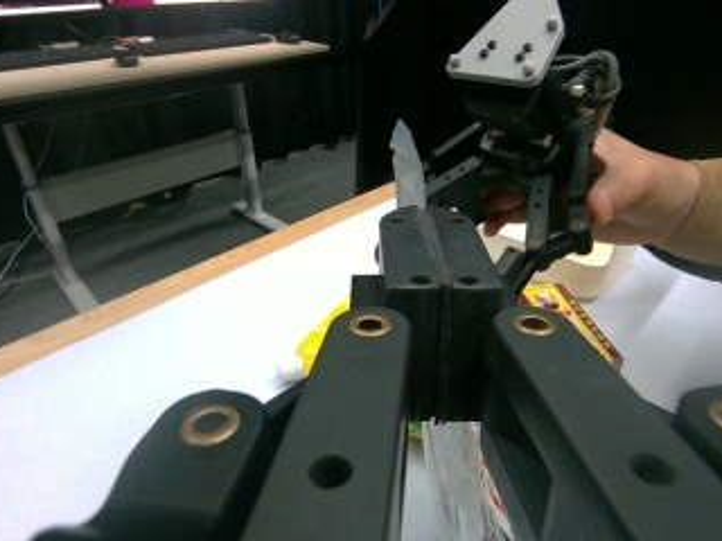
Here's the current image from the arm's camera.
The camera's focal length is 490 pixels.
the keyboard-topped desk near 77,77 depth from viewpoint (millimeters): 1163
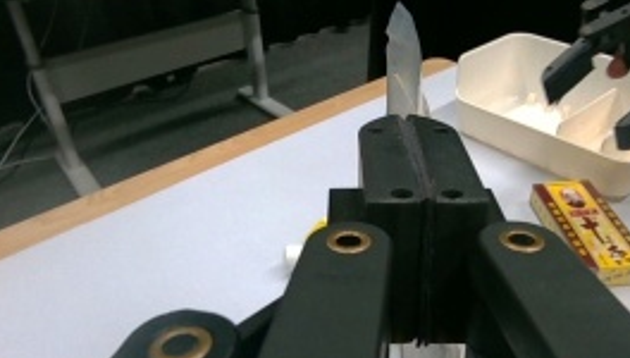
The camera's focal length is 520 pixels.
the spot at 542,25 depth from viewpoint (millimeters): 1207
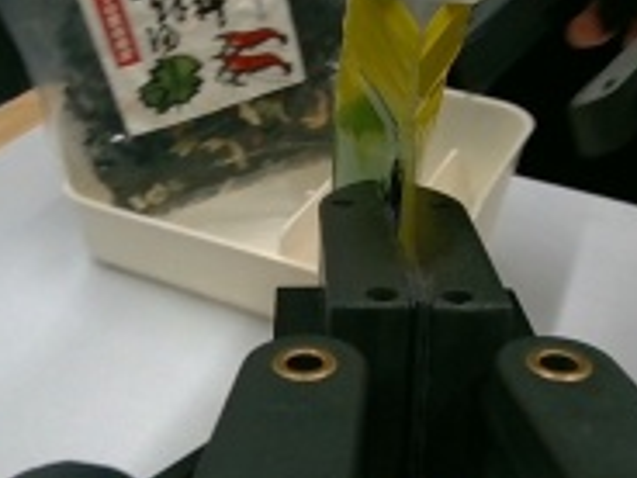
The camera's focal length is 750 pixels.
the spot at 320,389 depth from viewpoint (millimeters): 73
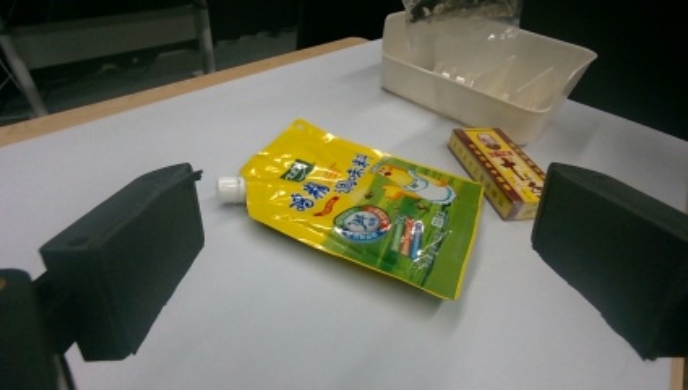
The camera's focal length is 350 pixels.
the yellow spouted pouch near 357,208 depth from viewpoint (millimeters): 278
